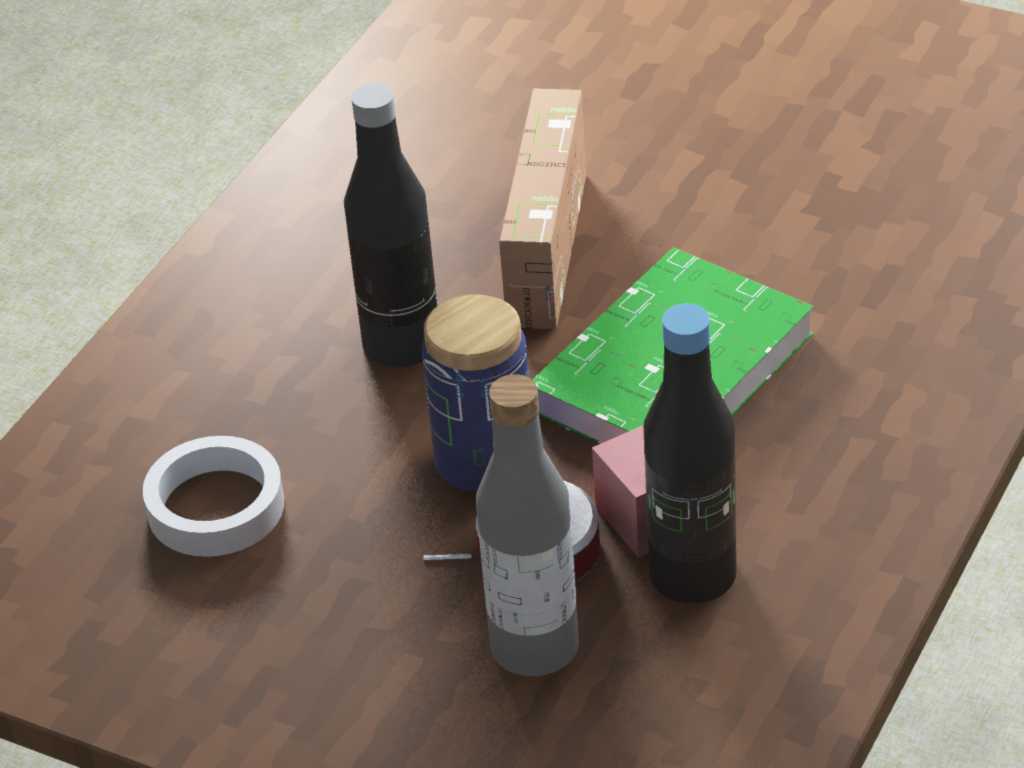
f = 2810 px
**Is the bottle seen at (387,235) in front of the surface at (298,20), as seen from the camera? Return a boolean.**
true

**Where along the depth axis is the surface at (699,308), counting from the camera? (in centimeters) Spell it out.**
one hundred seventy-nine centimetres

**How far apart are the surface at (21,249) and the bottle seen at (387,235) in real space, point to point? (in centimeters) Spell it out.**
one hundred forty-eight centimetres

